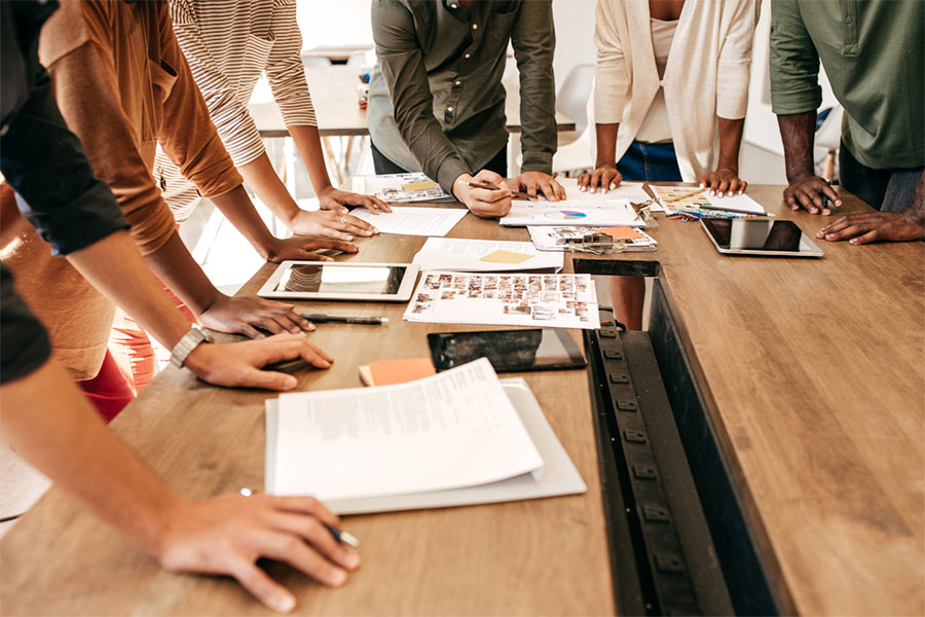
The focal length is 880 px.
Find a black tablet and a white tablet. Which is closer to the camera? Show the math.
Black tablet: at (508, 349), depth ≈ 111.5 cm
White tablet: at (341, 282), depth ≈ 133.5 cm
Depths: 111.5 < 133.5
Closer: black tablet
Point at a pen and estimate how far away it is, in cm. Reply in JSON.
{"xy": [345, 319], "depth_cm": 121.5}
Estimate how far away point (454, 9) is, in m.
1.84
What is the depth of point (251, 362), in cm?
106.4
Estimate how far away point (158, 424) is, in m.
0.99
